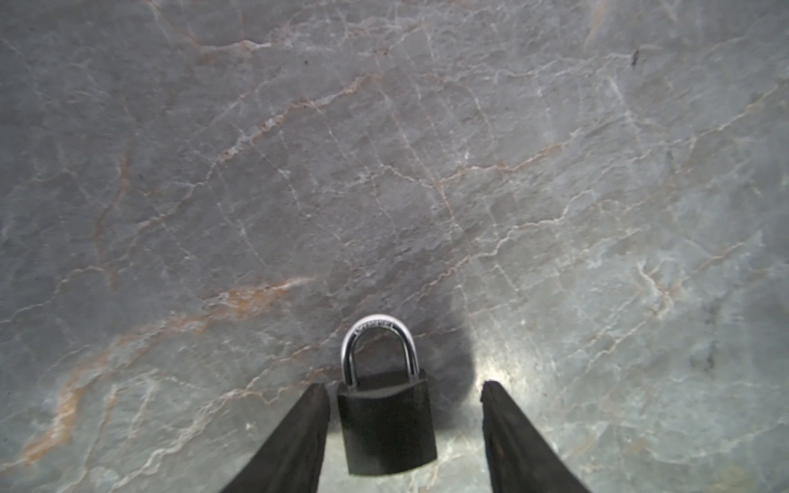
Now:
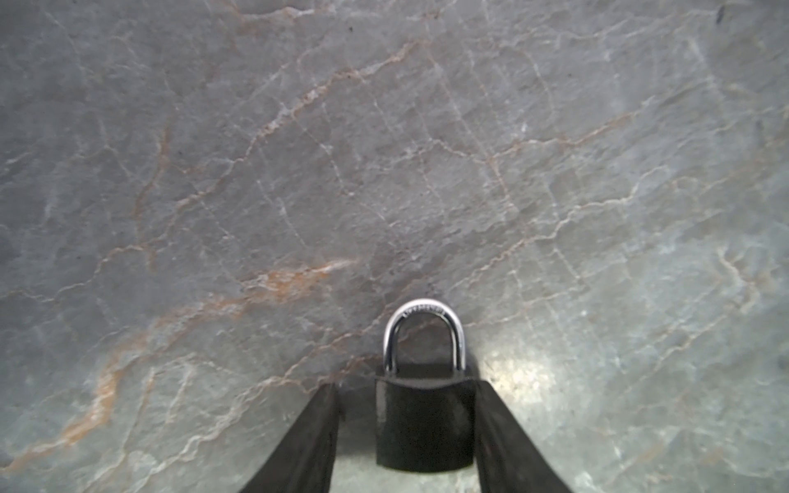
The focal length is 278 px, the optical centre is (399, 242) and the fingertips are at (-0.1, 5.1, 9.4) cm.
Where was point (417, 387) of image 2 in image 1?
[375, 397]
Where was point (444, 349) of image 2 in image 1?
[397, 358]
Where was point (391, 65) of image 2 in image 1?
[344, 96]
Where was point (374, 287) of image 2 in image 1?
[331, 302]
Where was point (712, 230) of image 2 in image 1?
[632, 246]
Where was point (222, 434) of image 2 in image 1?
[185, 446]
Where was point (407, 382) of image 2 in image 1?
[365, 394]
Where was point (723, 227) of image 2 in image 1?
[641, 244]
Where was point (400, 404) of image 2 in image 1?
[361, 415]
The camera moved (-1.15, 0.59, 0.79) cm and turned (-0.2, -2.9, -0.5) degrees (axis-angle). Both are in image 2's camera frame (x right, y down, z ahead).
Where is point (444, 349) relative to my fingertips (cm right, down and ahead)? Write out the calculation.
In image 1: (397, 358)
Lens distortion: small
Without the rotation = (397, 358) rotated by (0.2, 2.9, 0.5) degrees = (410, 357)
Shift in x = 410 - 444 = -34 px
Pixels from centre = 410 - 399 = 11 px
Depth = (focal length × move right - pixels from centre × move ahead) / shift = (278 × (-1.15) - 11 × 0.79) / (-34) = (-319.7 - 8.69) / (-34) = -328.39 / (-34) = 9.7 cm
Right of the camera ≈ 1.5 cm
Down from the camera ≈ 3.5 cm
From the fingertips = (right, down, depth) - fingertips = (1.5, 3.5, 9.7) - (-0.1, 5.1, 9.4) = (1.6, -1.6, 0.3) cm
Would the fingertips close on that exact spot? maybe
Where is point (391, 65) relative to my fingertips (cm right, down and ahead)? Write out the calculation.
In image 1: (344, 96)
Lens distortion: small
Without the rotation = (344, 96) rotated by (0.2, 2.9, 0.5) degrees = (360, 96)
Shift in x = 360 - 391 = -31 px
Pixels from centre = 360 - 399 = -39 px
Depth = (focal length × move right - pixels from centre × move ahead) / shift = (278 × (-1.15) - (-39) × 0.79) / (-31) = (-319.7 - (-30.81)) / (-31) = -288.89 / (-31) = 9.3 cm
Right of the camera ≈ -0.3 cm
Down from the camera ≈ -5.6 cm
From the fingertips = (right, down, depth) - fingertips = (-0.3, -5.6, 9.3) - (-0.1, 5.1, 9.4) = (-0.2, -10.7, -0.1) cm
Would the fingertips close on that exact spot? no
